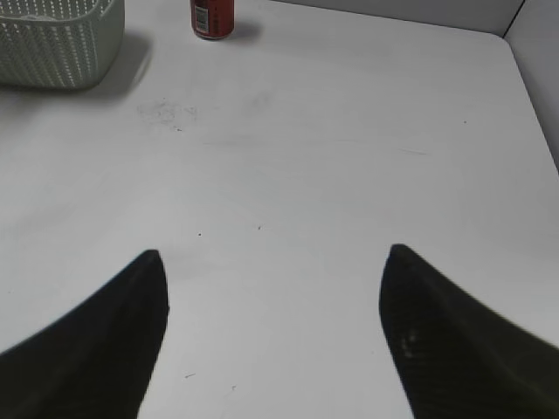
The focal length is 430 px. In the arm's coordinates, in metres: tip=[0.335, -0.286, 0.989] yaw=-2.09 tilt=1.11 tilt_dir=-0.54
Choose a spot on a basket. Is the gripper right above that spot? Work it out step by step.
Basket: pixel (57, 44)
Where the gripper would land: below the picture
Error right in the picture ≈ -0.196 m
Error up in the picture ≈ 0.314 m
Picture right, in the arm's axes = (cos(yaw), sin(yaw)) = (cos(-2.09), sin(-2.09)) = (-0.496, -0.868)
Picture up, in the arm's axes = (-sin(yaw), cos(yaw)) = (0.868, -0.496)
Move = error right × picture right + error up × picture up = -0.196 × (-0.496, -0.868) + 0.314 × (0.868, -0.496) = (0.370, 0.014) m
Target = tip + move = (0.335, -0.286) + (0.370, 0.014) = (0.705, -0.272) m
Length of the move = √(0.370² + 0.014²) = 0.370 m
Lined up (within 0.02 m)? 0.370 ≥ 0.02, so no
